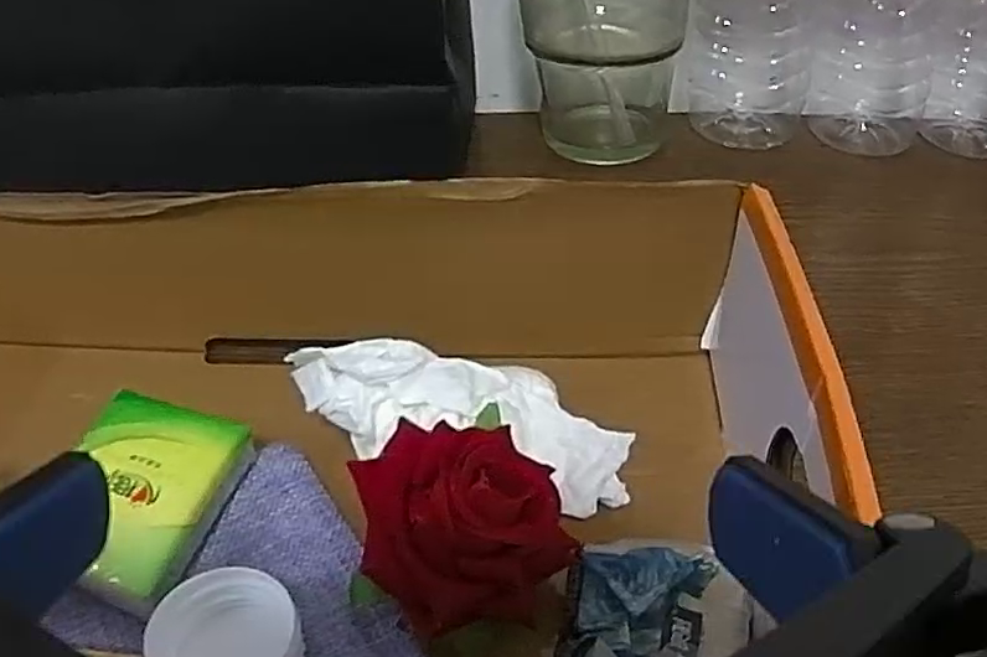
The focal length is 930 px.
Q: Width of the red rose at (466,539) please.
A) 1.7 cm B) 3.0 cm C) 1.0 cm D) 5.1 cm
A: D
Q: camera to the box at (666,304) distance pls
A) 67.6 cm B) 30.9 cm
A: B
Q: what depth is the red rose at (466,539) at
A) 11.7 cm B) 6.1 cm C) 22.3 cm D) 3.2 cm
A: C
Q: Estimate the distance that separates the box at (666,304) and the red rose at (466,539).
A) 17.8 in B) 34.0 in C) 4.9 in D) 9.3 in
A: C
